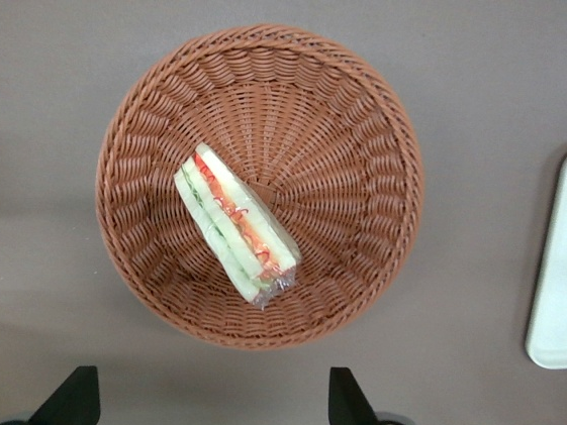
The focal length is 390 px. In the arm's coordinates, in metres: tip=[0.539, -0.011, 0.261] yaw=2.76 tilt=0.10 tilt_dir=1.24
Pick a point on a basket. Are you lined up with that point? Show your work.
Basket: pixel (300, 116)
Spot straight below the gripper: (228, 263)
Gap right in the image: about 0.069 m
Gap up in the image: about 0.114 m
Image right, in the arm's axes = (cos(yaw), sin(yaw)) = (cos(2.76), sin(2.76)) = (-0.928, 0.372)
Image up, in the arm's axes = (-sin(yaw), cos(yaw)) = (-0.372, -0.928)
Move = gap right * image right + gap up * image up = 0.069 * (-0.928, 0.372) + 0.114 * (-0.372, -0.928) = (-0.106, -0.080) m
New position = tip + move = (0.539, -0.011) + (-0.106, -0.080) = (0.433, -0.091) m
Distance to move = sqrt((-0.106)^2 + (-0.080)^2) = 0.133 m
Lined up (within 0.02 m)? 0.133 >= 0.02, so no
